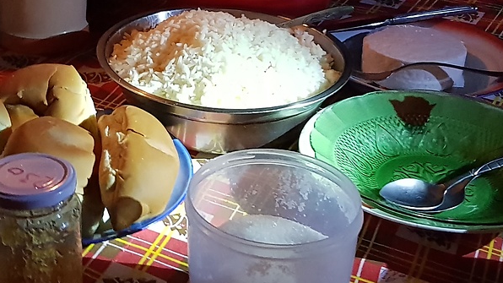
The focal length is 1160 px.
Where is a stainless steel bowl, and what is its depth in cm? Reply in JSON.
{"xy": [219, 119], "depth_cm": 107.9}
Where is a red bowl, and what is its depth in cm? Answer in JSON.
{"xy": [233, 0], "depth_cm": 131.6}
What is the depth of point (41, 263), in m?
0.89
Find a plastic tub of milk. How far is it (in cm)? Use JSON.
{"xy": [271, 252], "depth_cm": 84.0}
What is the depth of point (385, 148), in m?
1.10
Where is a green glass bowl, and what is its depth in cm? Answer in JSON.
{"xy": [440, 152], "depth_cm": 109.6}
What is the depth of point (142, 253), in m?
0.99
